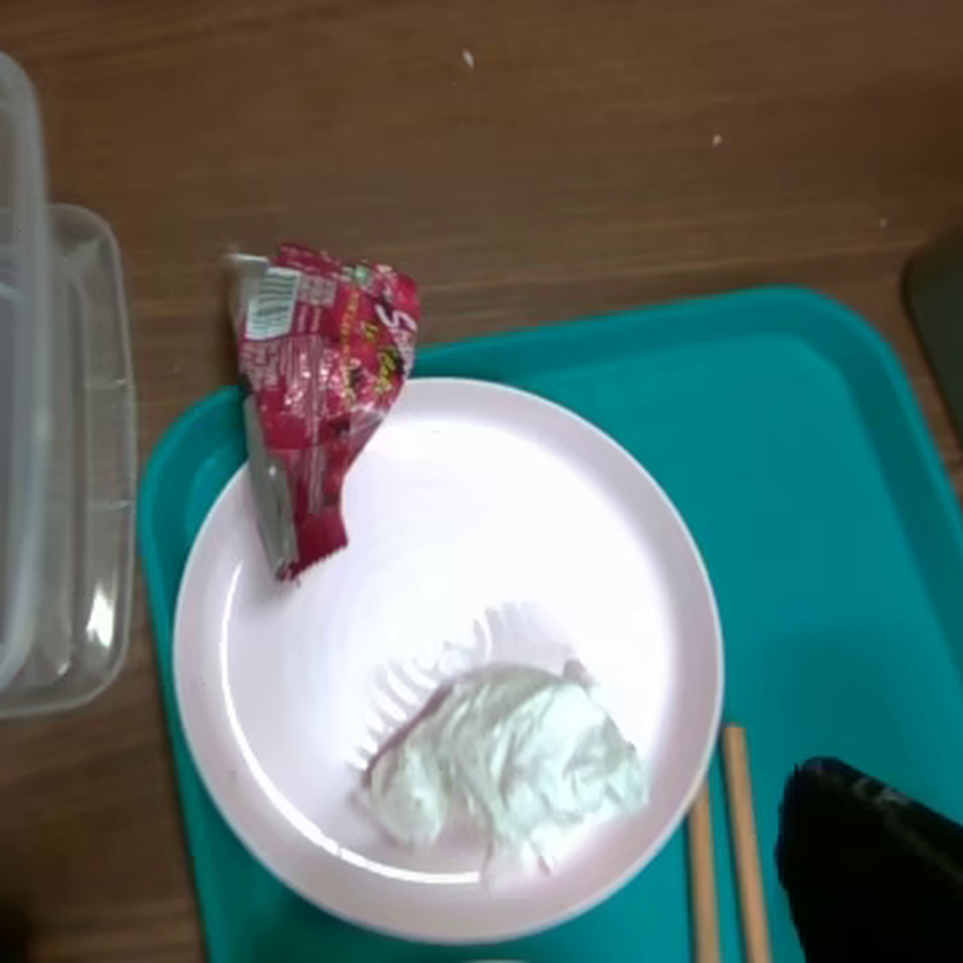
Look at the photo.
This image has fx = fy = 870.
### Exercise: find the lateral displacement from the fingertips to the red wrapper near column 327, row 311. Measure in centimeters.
left by 1.4 cm

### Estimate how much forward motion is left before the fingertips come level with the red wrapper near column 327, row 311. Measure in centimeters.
approx. 23.3 cm

